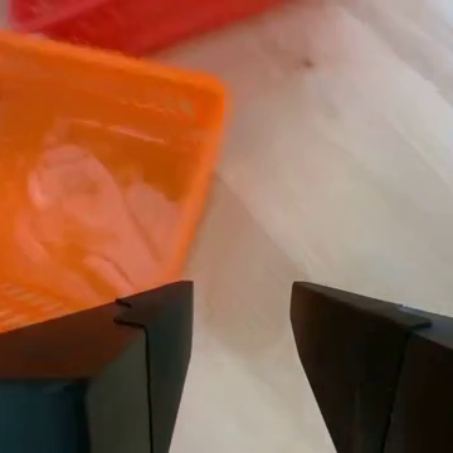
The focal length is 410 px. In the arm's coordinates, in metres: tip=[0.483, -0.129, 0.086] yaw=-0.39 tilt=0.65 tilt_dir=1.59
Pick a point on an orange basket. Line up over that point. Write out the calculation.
Orange basket: at (18, 200)
Where the gripper would land: (284, 314)
Gap right in the picture ≈ -0.145 m
Gap up in the picture ≈ 0.065 m
Picture right, in the arm's axes = (cos(yaw), sin(yaw)) = (cos(-0.39), sin(-0.39)) = (0.925, -0.380)
Picture up, in the arm's axes = (-sin(yaw), cos(yaw)) = (0.380, 0.925)
Move = gap right · picture right + gap up · picture up = -0.145 · (0.925, -0.380) + 0.065 · (0.380, 0.925) = (-0.109, 0.115) m
Goal = tip + move = (0.483, -0.129) + (-0.109, 0.115) = (0.374, -0.014) m
Length of the move = √((-0.109)² + 0.115²) = 0.158 m
Lined up before the move (within 0.02 m)? 0.158 ≥ 0.02, so no
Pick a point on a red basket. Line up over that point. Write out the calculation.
Red basket: at (132, 27)
Where the gripper would land: (284, 314)
Gap right in the picture ≈ -0.061 m
Gap up in the picture ≈ 0.135 m
Picture right, in the arm's axes = (cos(yaw), sin(yaw)) = (cos(-0.39), sin(-0.39)) = (0.925, -0.380)
Picture up, in the arm's axes = (-sin(yaw), cos(yaw)) = (0.380, 0.925)
Move = gap right · picture right + gap up · picture up = -0.061 · (0.925, -0.380) + 0.135 · (0.380, 0.925) = (-0.005, 0.148) m
Goal = tip + move = (0.483, -0.129) + (-0.005, 0.148) = (0.478, 0.019) m
Length of the move = √((-0.005)² + 0.148²) = 0.148 m
Lined up before the move (within 0.02 m)? 0.148 ≥ 0.02, so no
